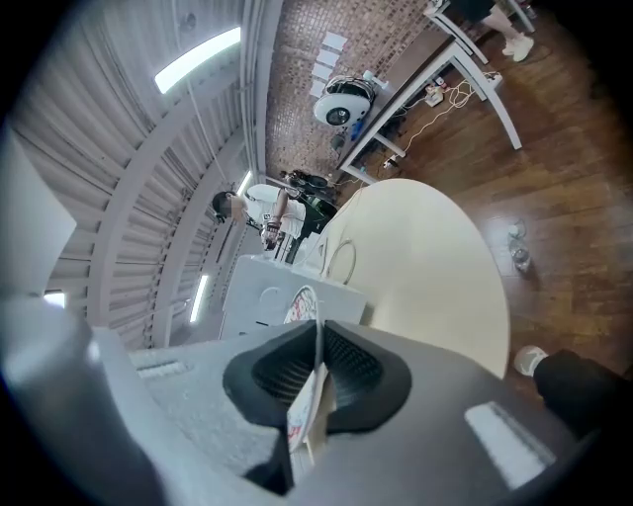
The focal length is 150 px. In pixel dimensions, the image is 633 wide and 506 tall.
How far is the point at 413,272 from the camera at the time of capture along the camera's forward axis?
21.8 centimetres

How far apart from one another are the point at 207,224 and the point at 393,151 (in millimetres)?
4237

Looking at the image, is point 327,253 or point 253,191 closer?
point 327,253

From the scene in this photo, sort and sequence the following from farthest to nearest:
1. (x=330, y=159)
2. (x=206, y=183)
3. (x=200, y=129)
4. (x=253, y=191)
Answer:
(x=330, y=159), (x=206, y=183), (x=200, y=129), (x=253, y=191)

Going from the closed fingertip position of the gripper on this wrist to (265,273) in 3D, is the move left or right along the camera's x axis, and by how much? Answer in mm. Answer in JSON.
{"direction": "left", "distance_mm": 76}

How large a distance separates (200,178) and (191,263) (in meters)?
2.05

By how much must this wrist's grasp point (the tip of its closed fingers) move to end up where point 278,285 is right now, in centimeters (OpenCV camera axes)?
(-5.8, 0.2, 11.9)

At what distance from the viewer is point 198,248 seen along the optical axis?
3.18 metres

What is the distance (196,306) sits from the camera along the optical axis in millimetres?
2692

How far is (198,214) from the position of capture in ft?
7.49

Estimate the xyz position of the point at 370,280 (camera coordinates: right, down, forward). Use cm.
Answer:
(11.0, 6.7, 31.8)

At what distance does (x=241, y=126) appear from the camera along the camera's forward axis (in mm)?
2662

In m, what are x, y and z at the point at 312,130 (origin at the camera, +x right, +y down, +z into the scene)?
(-0.176, -2.493, 2.664)

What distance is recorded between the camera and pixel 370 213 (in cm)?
42.2

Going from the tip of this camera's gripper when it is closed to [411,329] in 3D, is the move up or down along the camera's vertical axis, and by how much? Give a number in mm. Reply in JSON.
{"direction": "down", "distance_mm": 61}

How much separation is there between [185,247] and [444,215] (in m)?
3.29

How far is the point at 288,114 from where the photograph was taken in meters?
2.37

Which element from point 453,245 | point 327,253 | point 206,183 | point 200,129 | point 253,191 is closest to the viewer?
point 453,245

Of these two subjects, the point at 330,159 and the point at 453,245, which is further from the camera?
the point at 330,159

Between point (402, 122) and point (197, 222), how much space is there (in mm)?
3787

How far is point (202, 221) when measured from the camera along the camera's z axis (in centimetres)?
298.3

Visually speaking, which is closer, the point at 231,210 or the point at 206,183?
the point at 231,210

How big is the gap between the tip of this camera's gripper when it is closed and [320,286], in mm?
138

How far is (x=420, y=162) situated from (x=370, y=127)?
855mm

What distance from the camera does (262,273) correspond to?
21.9 centimetres

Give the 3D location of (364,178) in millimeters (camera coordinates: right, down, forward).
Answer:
(384, -626, 1215)

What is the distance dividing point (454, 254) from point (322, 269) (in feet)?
1.61
